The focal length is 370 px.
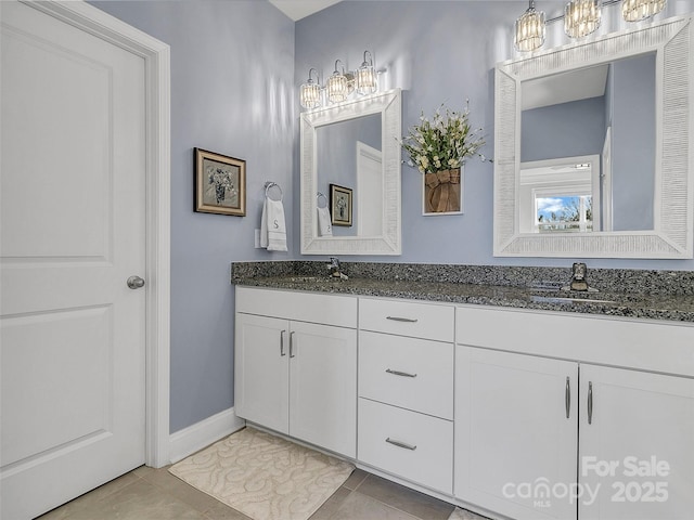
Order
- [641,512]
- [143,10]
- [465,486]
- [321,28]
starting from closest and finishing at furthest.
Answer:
[641,512] → [465,486] → [143,10] → [321,28]

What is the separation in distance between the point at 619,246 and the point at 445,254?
0.81 meters

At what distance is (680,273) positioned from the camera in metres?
1.55

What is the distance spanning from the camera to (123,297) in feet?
5.78

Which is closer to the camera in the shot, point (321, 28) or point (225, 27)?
point (225, 27)

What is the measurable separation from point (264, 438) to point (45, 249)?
1458 mm

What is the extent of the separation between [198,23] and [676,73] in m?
2.29

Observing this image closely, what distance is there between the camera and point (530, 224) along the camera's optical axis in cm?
186

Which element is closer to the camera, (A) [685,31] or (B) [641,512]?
(B) [641,512]

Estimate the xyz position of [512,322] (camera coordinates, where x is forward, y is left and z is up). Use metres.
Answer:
(1.38, -0.62, -0.23)

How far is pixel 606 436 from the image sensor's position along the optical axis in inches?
48.4

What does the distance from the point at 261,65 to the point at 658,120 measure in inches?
85.6

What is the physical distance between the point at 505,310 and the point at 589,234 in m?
0.71

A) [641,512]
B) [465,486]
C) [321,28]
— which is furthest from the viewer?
[321,28]

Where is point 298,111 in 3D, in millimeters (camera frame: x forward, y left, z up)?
(2668, 350, 1081)

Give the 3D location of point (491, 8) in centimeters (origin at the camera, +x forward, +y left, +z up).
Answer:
(195, -77, 134)

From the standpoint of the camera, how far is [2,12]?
137 cm

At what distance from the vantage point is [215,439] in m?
2.10

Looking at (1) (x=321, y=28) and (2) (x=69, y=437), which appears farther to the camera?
(1) (x=321, y=28)

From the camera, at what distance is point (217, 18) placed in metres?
2.10

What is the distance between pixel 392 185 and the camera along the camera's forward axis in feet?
7.39

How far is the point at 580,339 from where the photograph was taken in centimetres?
126

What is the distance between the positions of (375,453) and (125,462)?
1.21 meters
